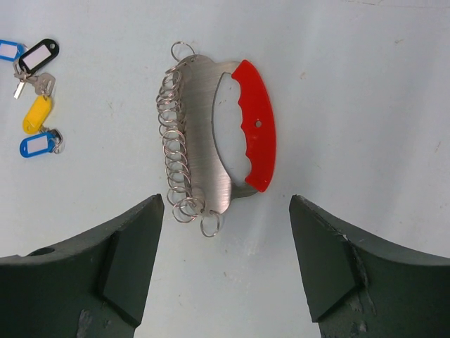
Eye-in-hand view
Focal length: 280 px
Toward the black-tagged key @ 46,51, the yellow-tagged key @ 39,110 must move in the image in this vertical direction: up.
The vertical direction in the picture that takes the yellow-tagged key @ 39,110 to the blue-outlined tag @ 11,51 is up.
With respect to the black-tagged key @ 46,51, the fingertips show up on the right side of the frame.
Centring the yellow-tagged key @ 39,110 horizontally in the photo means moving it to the right.
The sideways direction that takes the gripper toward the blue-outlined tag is left.
